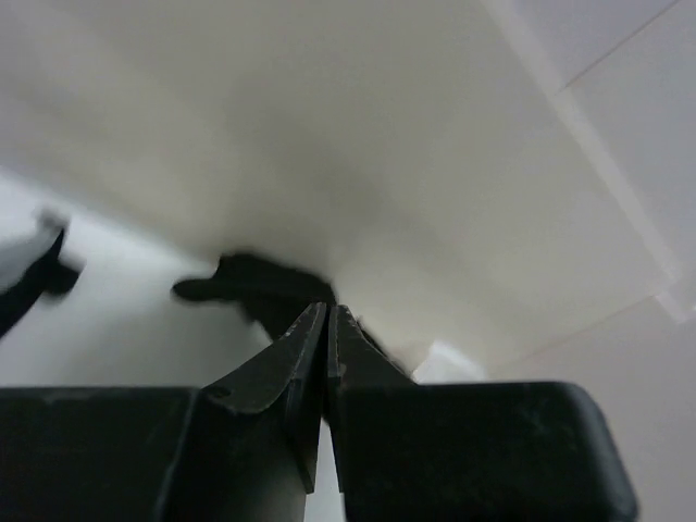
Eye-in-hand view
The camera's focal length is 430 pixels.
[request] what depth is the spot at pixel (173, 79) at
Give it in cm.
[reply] 48.8
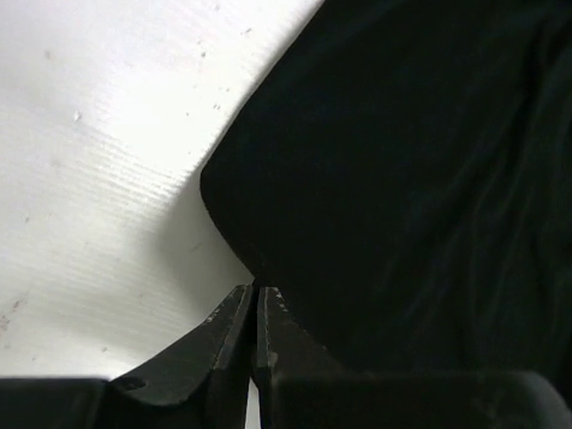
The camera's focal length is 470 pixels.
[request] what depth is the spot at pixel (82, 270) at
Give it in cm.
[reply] 19.1
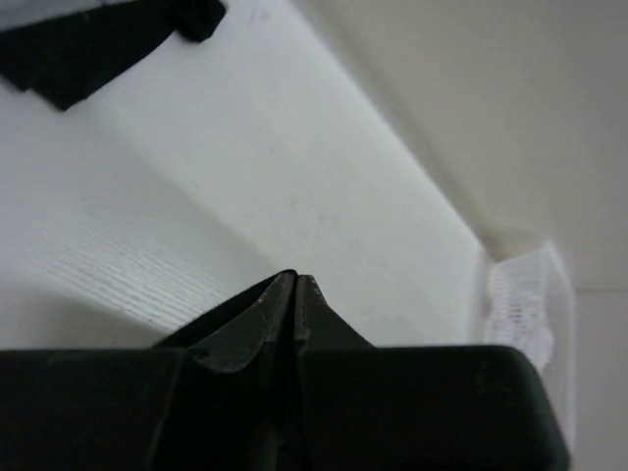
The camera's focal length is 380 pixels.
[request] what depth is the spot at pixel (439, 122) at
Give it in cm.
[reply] 54.9
